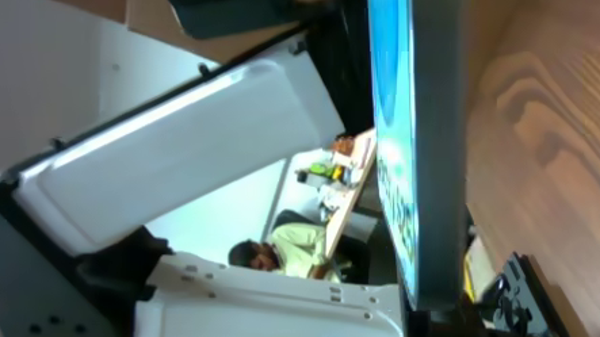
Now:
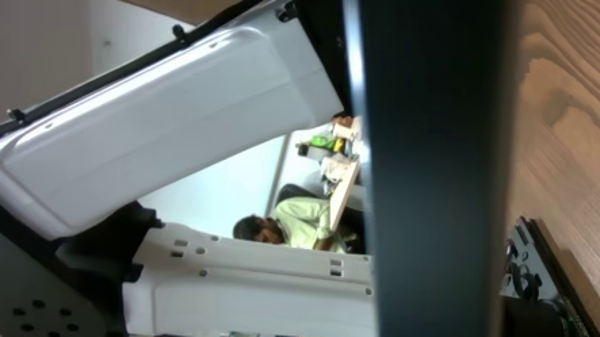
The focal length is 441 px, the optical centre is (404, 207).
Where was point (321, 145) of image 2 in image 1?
[320, 172]
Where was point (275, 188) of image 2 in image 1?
[272, 214]
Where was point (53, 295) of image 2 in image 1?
[72, 310]
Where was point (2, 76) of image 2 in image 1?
[10, 96]
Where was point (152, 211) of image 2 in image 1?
[163, 240]
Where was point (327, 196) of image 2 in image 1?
[324, 223]
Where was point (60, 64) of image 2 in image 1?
[68, 86]
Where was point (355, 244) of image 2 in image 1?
[350, 272]
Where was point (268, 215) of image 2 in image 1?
[264, 240]
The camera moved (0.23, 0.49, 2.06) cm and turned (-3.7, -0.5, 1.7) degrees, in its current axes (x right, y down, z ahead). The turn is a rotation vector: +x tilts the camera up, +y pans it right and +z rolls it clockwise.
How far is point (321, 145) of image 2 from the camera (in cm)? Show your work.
Same point in image 1: (320, 172)
Lens distortion: small
Without the rotation = (320, 172) rotated by (3.7, 0.5, -1.7) degrees = (322, 146)
Parallax in x = 322 - 321 = 1 px, too small to triangulate
Depth ≈ 229.7 cm
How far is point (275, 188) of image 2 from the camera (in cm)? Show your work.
Same point in image 1: (272, 214)
Lens distortion: small
Without the rotation = (272, 214) rotated by (3.7, 0.5, -1.7) degrees = (276, 189)
Parallax in x = 276 - 275 = 1 px, too small to triangulate
Depth ≈ 256.8 cm
